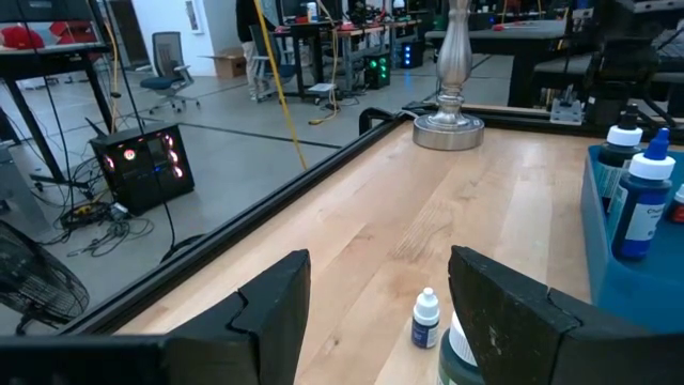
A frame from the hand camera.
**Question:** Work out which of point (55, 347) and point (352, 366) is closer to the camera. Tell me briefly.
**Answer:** In the depth comparison of point (55, 347) and point (352, 366), the closer one is point (55, 347).

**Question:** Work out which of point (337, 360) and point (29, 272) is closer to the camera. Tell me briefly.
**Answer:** In the depth comparison of point (337, 360) and point (29, 272), the closer one is point (337, 360).

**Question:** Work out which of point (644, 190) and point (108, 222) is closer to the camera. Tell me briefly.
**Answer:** In the depth comparison of point (644, 190) and point (108, 222), the closer one is point (644, 190).

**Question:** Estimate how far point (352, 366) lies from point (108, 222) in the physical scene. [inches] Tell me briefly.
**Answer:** Taking depth into account, point (108, 222) and point (352, 366) are 78.0 in apart.

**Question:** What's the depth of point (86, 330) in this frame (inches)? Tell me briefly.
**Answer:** Relative to the camera, point (86, 330) sits at a depth of 10.4 in.

